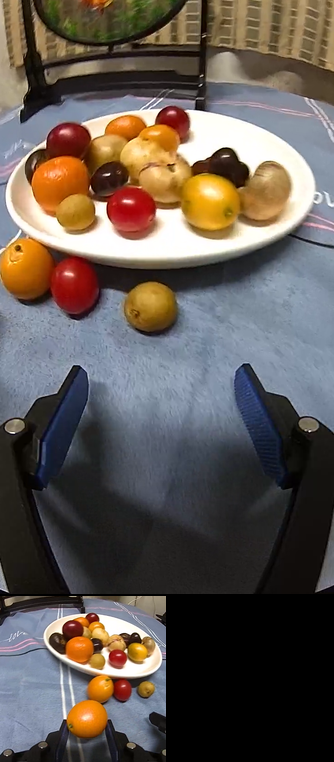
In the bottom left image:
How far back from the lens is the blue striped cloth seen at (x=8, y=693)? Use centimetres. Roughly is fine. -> 16
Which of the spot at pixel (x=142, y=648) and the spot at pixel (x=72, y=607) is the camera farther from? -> spot at pixel (x=72, y=607)
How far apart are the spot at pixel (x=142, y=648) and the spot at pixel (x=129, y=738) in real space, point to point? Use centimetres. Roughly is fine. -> 16
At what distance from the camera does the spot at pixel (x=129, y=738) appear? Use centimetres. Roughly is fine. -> 13
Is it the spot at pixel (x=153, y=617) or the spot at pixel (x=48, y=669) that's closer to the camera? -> spot at pixel (x=48, y=669)
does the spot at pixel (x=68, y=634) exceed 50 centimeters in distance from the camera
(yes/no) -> no
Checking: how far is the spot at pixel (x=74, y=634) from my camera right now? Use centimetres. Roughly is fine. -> 20
